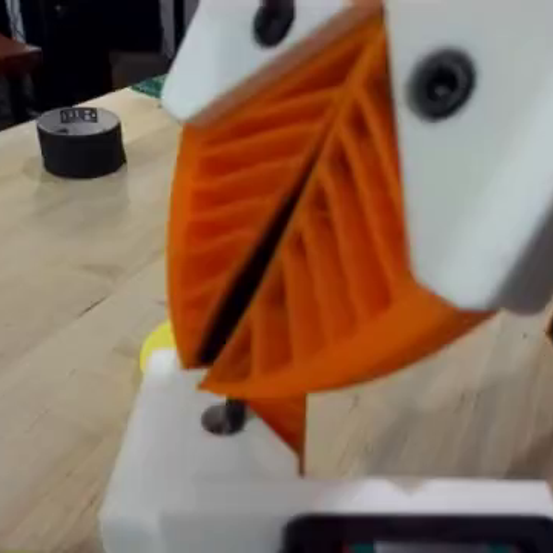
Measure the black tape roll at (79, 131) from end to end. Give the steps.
True size ≈ 8.2 cm
Edges: (40, 148), (122, 136)
Size in the image = √((122 − 40)² + (148 − 136)²) = 83 px
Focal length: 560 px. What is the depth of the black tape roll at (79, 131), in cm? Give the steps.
Depth = focal length × true size / size in the image = 560 × 8.2 / 83 = 55.3 cm
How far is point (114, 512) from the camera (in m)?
0.109
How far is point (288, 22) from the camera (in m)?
0.124
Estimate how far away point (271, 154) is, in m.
0.135
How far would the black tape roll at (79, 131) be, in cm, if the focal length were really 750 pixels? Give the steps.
Depth = focal length × true size / size in the image = 750 × 8.2 / 83 = 74.1 cm
